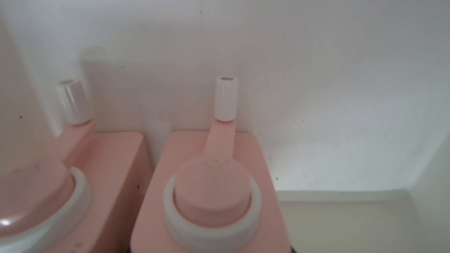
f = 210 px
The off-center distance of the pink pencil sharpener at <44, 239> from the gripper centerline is 0.057 m left.
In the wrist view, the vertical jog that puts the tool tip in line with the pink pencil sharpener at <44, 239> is 0.024 m up.
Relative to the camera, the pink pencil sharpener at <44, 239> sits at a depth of 0.070 m.
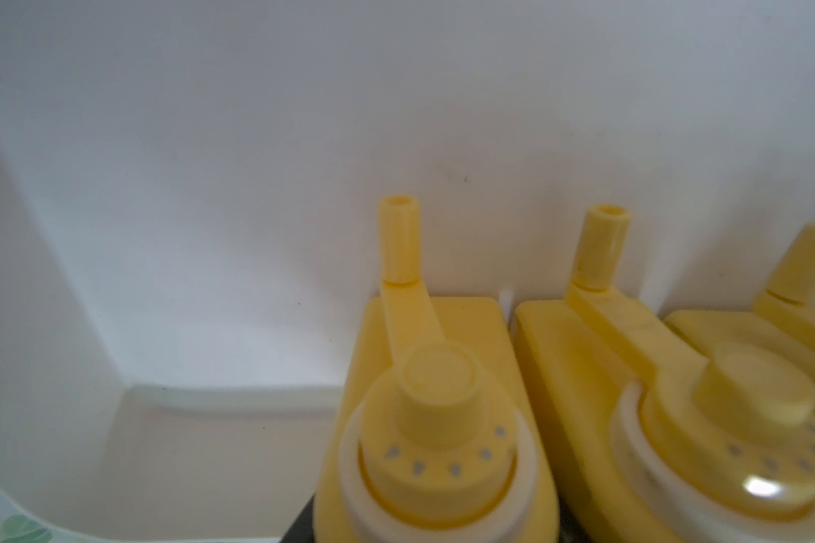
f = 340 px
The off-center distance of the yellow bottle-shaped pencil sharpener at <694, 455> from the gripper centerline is 0.043 m right.
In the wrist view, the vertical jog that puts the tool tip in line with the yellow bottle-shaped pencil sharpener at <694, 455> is 0.040 m up.
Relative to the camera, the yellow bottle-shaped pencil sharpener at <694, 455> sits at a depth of 0.058 m.
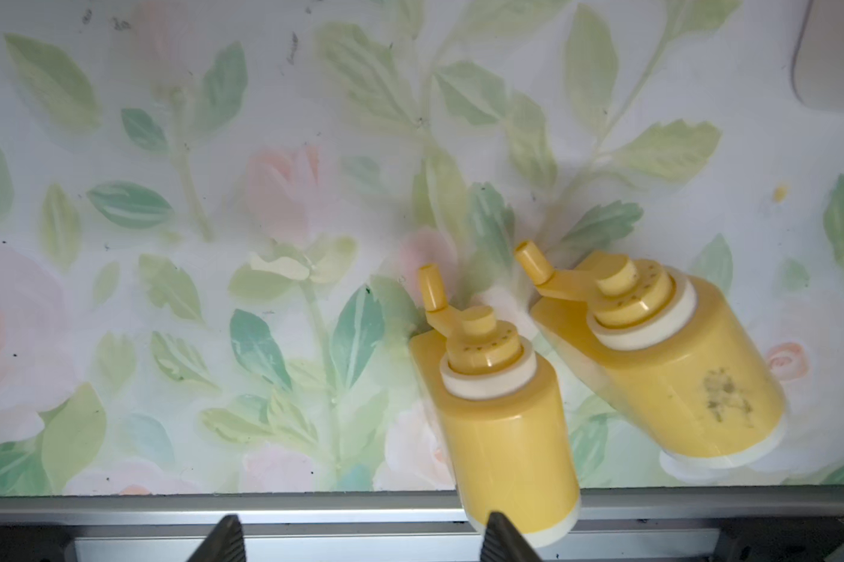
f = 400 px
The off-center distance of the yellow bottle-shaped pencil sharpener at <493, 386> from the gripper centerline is 0.044 m right.
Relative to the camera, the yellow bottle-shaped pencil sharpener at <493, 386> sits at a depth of 0.141 m.
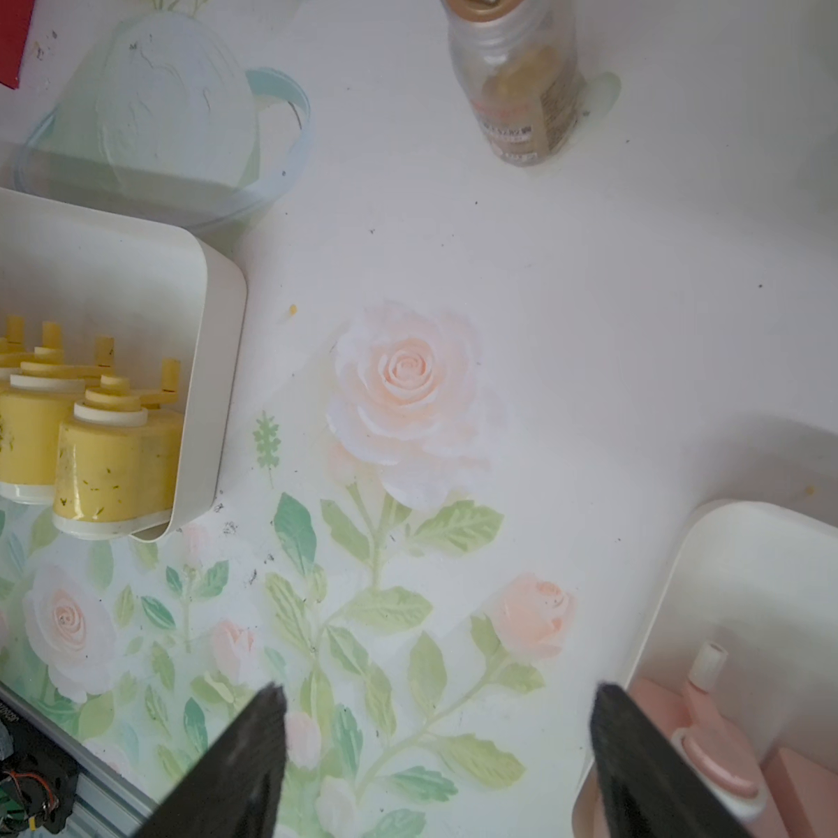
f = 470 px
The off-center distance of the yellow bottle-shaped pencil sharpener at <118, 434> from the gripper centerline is 0.181 m left.
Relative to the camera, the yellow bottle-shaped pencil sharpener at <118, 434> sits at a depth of 0.262 m.
